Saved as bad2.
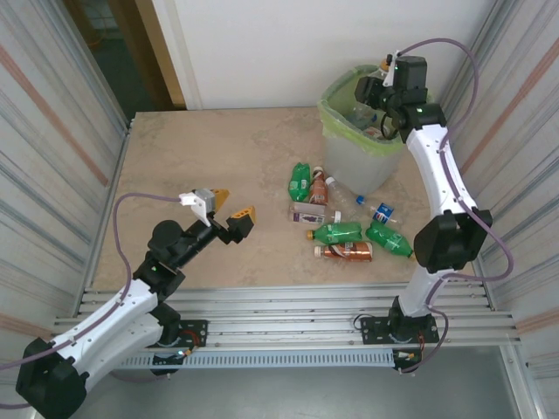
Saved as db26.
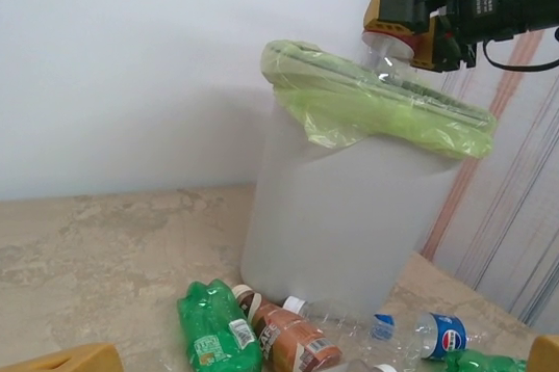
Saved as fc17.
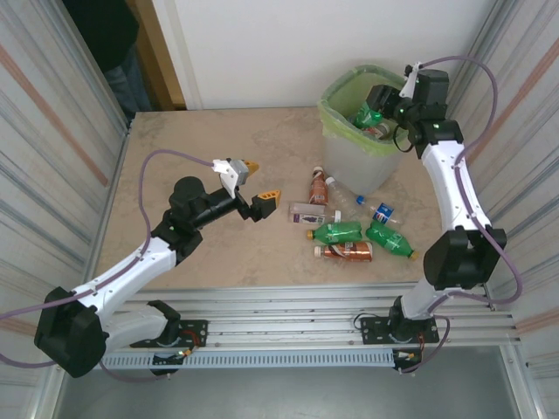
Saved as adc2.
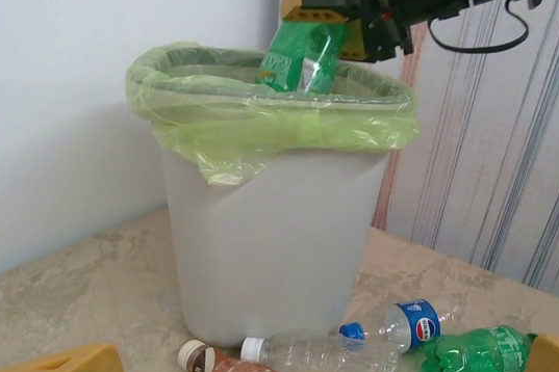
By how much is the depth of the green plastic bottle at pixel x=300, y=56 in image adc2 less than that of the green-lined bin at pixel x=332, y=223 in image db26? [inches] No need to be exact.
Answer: 4 inches.
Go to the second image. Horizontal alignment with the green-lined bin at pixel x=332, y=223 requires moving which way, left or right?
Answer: Right.
